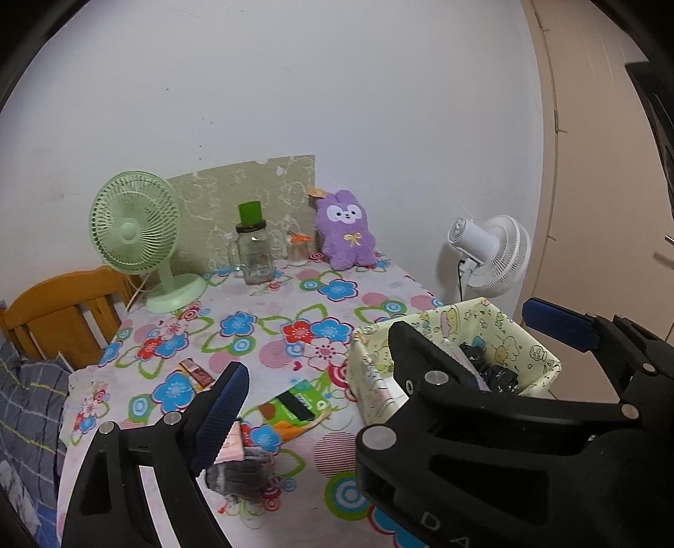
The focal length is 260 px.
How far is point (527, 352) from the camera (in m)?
0.238
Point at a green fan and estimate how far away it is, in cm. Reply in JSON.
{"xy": [134, 217], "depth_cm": 34.9}
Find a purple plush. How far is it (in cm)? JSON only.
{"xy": [340, 216], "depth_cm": 62.4}
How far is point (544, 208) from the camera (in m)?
0.869
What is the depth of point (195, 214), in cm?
58.7
